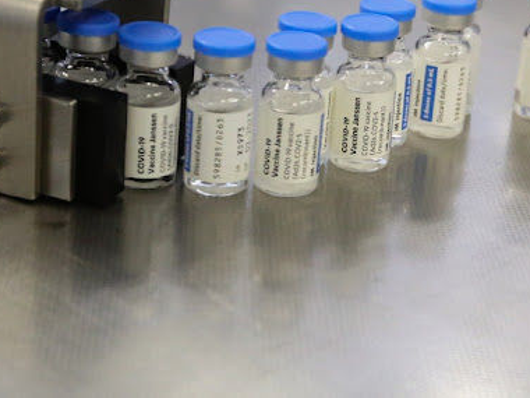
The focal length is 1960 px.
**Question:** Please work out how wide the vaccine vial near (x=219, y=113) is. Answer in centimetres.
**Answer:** 1.5 centimetres

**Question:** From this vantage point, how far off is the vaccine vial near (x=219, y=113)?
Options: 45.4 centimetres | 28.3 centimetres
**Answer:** 45.4 centimetres

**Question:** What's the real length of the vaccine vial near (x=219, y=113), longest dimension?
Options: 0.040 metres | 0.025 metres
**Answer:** 0.040 metres

